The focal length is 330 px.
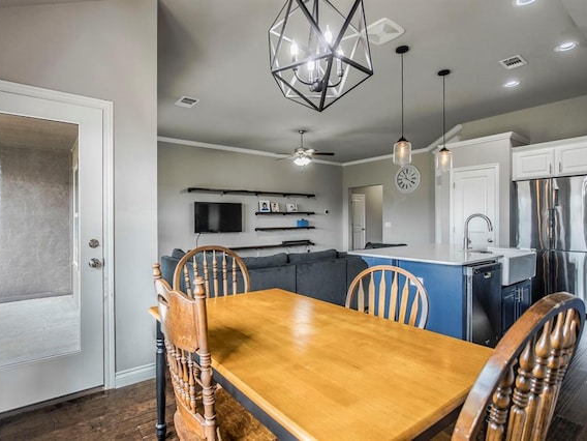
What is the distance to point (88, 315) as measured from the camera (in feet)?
7.49

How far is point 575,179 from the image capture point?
4345 mm

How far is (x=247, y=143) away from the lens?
6.99m

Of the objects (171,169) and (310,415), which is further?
(171,169)

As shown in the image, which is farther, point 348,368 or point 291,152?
point 291,152

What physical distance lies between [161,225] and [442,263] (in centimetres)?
514

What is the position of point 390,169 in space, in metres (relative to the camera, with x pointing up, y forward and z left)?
(1.26, 8.21, -2.36)

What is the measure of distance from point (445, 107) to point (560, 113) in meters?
1.60

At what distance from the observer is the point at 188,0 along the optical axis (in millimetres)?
2531

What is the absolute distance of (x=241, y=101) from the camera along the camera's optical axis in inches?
183

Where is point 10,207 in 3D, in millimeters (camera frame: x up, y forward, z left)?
(84, 2086, 1838)

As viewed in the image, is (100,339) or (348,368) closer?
(348,368)

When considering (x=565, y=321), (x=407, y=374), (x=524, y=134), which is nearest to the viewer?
(x=565, y=321)

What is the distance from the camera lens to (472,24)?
293cm

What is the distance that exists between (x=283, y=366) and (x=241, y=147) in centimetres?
671

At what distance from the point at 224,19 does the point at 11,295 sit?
2610mm

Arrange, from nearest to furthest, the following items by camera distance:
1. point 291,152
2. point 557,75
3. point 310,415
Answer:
point 310,415, point 557,75, point 291,152

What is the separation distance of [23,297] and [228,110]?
12.0ft

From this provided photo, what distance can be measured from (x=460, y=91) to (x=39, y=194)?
474cm

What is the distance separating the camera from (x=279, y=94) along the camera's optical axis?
4.44 metres

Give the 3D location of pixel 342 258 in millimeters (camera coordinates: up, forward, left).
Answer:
(-470, 4153, -607)

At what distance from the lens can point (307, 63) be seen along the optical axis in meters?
1.36

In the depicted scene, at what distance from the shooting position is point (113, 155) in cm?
236
